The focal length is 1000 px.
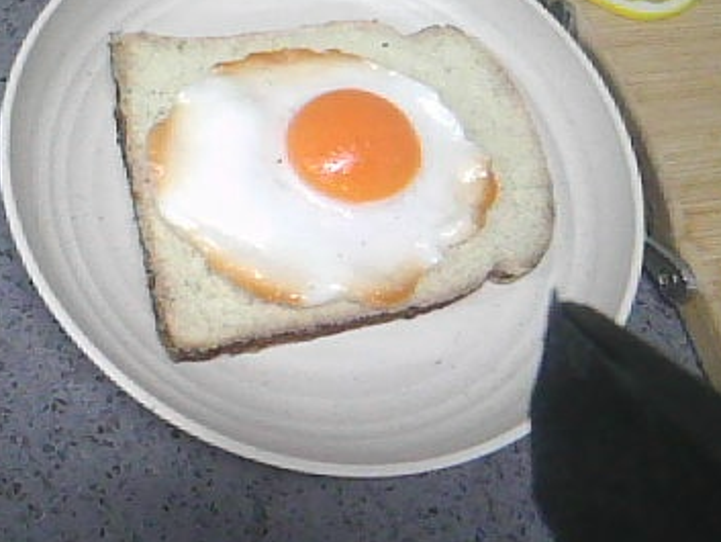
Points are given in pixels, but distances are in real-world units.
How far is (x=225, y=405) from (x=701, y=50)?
8.69 inches

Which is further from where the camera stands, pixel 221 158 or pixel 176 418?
pixel 221 158

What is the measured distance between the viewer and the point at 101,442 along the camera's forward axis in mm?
277

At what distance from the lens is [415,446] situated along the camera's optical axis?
283mm

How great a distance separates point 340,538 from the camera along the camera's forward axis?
0.285 metres

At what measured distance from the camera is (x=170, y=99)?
303 mm

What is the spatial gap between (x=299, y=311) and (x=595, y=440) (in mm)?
192

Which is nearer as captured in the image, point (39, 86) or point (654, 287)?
point (39, 86)

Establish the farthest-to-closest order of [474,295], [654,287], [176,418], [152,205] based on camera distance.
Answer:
[654,287]
[474,295]
[152,205]
[176,418]

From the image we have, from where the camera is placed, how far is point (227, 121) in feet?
0.973

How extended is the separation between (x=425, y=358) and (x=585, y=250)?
64 millimetres

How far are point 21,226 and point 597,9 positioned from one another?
0.725 feet

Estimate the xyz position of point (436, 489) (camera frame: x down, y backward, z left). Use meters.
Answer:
(0.061, -0.298, -0.021)

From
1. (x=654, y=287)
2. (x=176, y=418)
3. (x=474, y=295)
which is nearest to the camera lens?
(x=176, y=418)

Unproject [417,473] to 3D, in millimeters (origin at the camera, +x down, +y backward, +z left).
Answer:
(51, -269, -14)

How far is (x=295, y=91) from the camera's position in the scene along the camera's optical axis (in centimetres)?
30.8

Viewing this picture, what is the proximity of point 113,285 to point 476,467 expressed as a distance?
0.117m

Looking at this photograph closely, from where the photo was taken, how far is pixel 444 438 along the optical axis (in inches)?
11.31

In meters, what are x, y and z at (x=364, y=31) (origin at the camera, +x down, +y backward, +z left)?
(-0.080, -0.332, -0.002)

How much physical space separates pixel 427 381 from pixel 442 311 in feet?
0.077

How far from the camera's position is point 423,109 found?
1.044ft

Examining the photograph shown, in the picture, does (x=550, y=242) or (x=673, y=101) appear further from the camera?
(x=673, y=101)

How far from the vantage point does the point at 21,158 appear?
281mm
